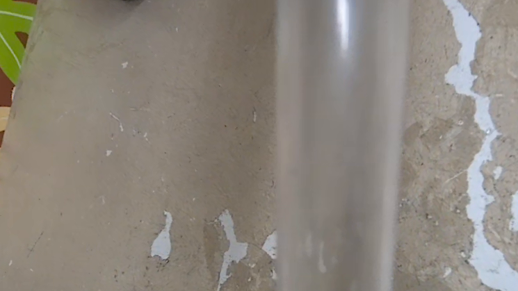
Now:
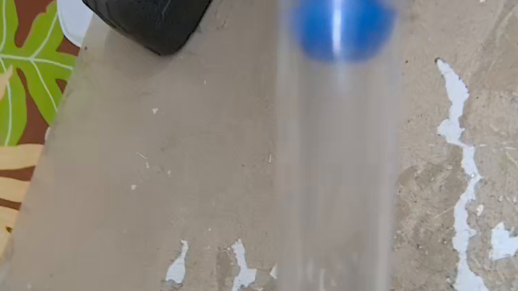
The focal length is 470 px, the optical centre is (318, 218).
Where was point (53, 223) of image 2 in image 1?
[29, 193]
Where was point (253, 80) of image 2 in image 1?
[230, 26]
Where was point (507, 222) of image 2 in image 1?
out of view
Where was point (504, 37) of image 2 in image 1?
out of view
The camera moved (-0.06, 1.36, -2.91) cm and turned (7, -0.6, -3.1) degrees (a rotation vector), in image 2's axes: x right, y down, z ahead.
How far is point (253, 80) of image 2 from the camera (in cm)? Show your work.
In image 1: (230, 26)
Lens distortion: small, but non-square pixels can throw off triangulation
Depth by eye ≈ 35.6 cm
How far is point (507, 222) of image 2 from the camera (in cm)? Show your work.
In image 1: out of view, so can't triangulate
Depth by eye ≈ 21.0 cm
